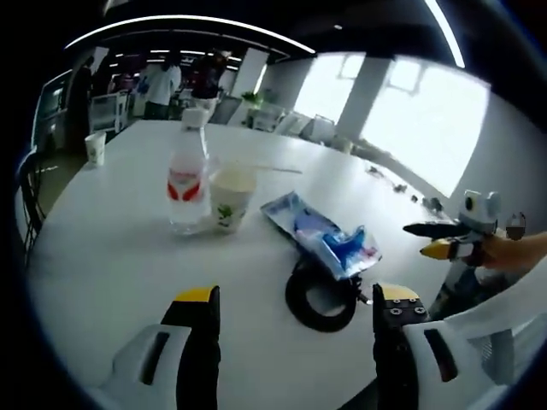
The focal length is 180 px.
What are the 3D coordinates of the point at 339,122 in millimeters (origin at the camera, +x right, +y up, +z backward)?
(900, 1597, -2942)

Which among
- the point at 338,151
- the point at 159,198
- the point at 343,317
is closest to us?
the point at 343,317

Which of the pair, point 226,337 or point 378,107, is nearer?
point 226,337

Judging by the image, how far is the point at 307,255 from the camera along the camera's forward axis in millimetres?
262

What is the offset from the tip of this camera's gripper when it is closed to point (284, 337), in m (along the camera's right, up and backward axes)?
(-0.004, -0.095, -0.046)

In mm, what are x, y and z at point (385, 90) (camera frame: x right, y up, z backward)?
(1522, 1917, -2147)

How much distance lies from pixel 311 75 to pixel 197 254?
15.369 feet

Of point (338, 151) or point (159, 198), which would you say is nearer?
point (159, 198)

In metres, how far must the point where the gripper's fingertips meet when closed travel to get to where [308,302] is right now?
0.116

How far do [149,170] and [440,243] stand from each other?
23.49 inches

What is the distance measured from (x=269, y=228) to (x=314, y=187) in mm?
278

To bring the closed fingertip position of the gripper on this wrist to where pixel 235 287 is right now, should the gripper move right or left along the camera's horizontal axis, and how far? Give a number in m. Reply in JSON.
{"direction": "left", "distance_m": 0.066}

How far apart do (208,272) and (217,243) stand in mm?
54

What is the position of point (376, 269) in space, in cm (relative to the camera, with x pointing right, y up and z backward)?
(17.5, -12.0, -32.5)

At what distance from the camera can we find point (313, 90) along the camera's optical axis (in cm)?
349.0

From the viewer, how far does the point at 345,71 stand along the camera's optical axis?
8.879 ft

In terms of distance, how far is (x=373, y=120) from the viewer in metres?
2.429

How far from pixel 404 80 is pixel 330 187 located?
2774 mm

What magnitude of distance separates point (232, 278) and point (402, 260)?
0.393 metres

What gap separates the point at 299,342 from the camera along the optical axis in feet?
0.556

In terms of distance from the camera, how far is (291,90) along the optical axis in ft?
13.312

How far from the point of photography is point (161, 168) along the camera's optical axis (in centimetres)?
36.1

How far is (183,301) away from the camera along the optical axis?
7.6cm

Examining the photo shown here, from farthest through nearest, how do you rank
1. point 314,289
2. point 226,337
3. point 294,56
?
1. point 294,56
2. point 314,289
3. point 226,337

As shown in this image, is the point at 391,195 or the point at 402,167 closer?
the point at 391,195

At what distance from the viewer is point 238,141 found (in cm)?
73.3

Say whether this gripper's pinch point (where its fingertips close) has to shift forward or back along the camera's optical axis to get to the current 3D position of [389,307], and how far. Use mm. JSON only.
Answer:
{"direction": "back", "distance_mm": 47}
